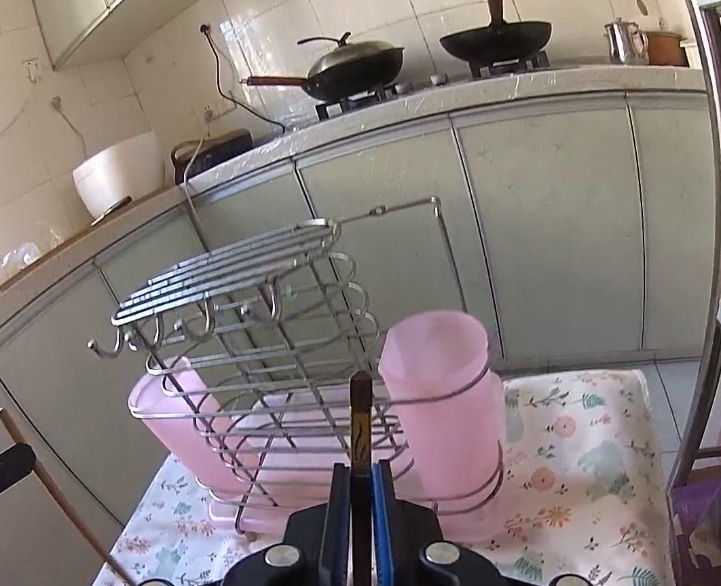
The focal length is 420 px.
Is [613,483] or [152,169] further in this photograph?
[152,169]

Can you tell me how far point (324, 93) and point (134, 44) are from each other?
1.116 metres

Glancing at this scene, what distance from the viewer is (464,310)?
1048 mm

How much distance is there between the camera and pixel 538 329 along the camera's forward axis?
1.008 m

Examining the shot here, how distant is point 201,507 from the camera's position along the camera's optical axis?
372 millimetres

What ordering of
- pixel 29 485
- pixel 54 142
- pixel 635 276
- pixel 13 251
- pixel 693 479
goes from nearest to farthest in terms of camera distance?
pixel 693 479 → pixel 29 485 → pixel 635 276 → pixel 13 251 → pixel 54 142

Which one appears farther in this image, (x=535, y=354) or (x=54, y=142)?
(x=54, y=142)

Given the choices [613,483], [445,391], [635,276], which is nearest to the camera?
[445,391]

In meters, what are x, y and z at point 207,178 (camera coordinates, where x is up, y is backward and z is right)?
(0.325, -1.064, -0.410)

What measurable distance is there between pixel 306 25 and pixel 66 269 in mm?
1143

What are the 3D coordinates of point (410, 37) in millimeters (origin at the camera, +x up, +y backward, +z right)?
(878, -1227, 162)

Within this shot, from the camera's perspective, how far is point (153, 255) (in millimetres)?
1002

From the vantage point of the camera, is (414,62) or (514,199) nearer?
(514,199)

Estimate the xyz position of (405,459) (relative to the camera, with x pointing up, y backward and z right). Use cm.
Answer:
(-13.0, -31.0, 3.6)

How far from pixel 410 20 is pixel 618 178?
881 mm

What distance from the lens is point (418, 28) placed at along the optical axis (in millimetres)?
1204

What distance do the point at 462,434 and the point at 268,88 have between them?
156.8 cm

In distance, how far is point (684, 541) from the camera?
1.411 ft

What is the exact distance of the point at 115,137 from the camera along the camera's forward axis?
58.01 inches

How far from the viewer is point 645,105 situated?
2.175 feet

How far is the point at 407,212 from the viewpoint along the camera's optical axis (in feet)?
3.174

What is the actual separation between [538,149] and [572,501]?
2.457ft

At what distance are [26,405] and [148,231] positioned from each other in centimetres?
54.2
